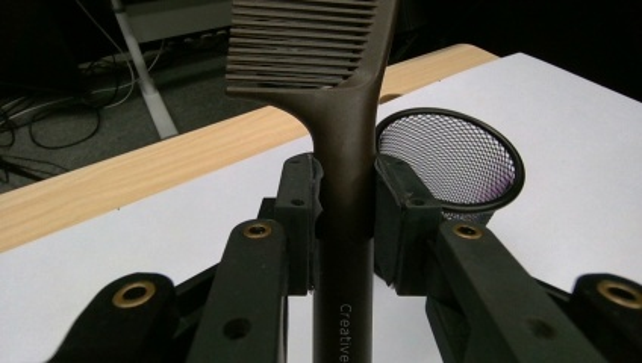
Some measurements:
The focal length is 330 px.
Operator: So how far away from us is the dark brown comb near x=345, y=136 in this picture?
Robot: 9.7 cm.
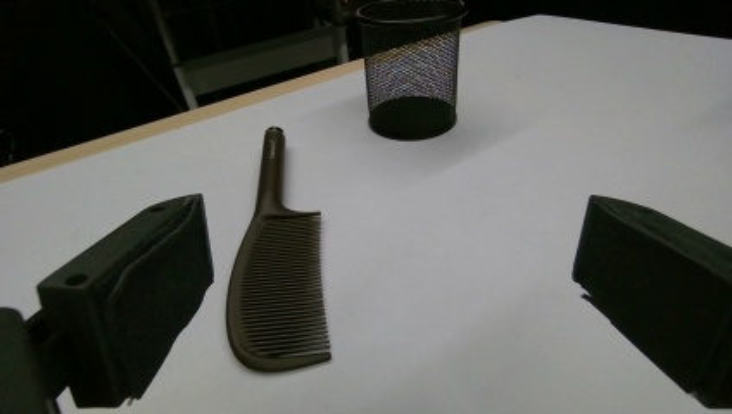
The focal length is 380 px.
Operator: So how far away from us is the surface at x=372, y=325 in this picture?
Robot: 18.8 cm.
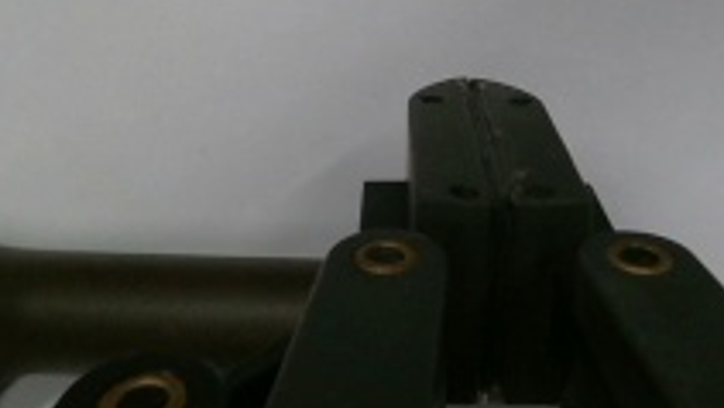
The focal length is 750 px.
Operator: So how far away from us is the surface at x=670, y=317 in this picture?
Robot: 6.4 cm.
